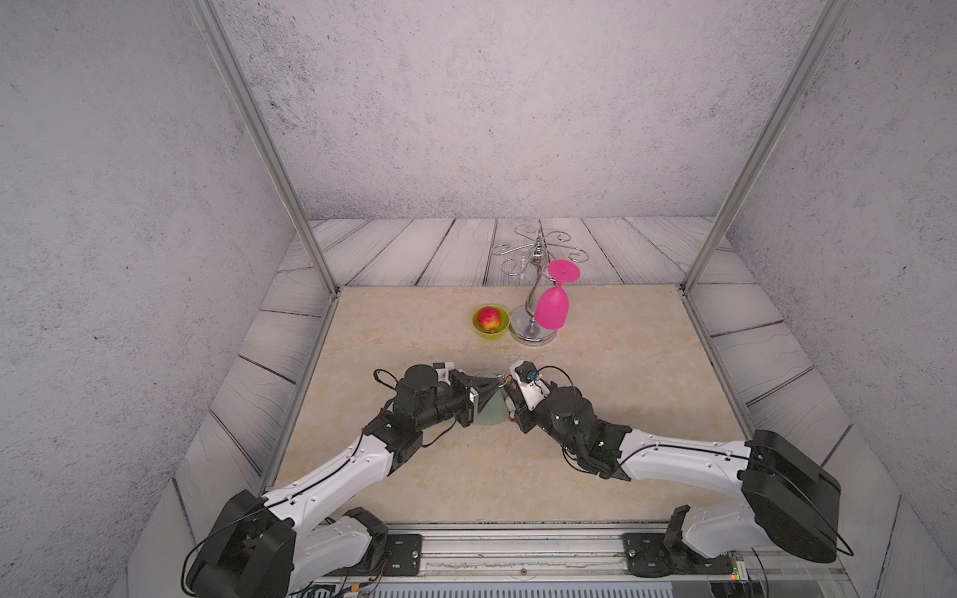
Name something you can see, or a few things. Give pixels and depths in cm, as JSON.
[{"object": "pink plastic wine glass", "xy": [553, 305], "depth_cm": 91.1}, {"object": "silver metal glass rack", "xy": [537, 244], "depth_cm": 90.6}]
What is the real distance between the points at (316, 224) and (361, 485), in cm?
81.4
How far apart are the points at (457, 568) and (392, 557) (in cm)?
12.9
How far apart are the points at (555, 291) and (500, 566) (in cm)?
58.9
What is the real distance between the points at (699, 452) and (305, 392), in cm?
91.6
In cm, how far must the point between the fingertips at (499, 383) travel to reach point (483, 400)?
6.0
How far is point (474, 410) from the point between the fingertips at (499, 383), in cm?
8.8
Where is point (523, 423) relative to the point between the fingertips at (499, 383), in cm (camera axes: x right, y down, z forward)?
4.5, 6.5, -6.0
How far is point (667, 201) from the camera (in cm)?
104.0
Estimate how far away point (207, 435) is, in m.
0.724
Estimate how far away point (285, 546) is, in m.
0.405
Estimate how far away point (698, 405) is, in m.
0.964
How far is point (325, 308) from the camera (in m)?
1.242
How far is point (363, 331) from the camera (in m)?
1.125
